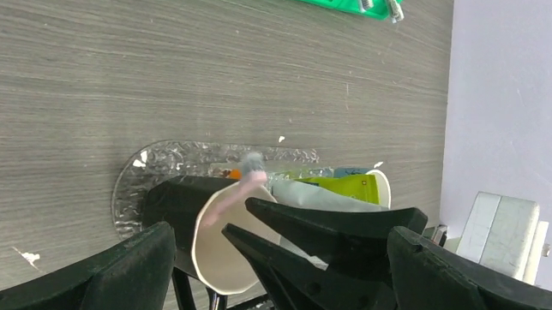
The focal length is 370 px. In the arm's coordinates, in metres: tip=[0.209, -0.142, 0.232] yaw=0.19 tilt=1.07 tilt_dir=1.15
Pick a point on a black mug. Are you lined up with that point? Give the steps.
Black mug: at (181, 199)
Spot straight below the gripper: (86, 192)
Error right in the picture ~ 0.035 m
Error up in the picture ~ -0.003 m
Picture right, in the arm's axes = (cos(yaw), sin(yaw)) = (cos(0.19), sin(0.19)) = (0.982, 0.189)
Picture up, in the arm's axes = (-sin(yaw), cos(yaw)) = (-0.189, 0.982)
Move = error right * picture right + error up * picture up = 0.035 * (0.982, 0.189) + (-0.003) * (-0.189, 0.982) = (0.035, 0.004) m
New position = tip + move = (0.209, -0.142) + (0.035, 0.004) = (0.244, -0.138) m
Length of the move = sqrt(0.035**2 + 0.004**2) = 0.035 m
Lined up (within 0.02 m)? 0.035 >= 0.02, so no
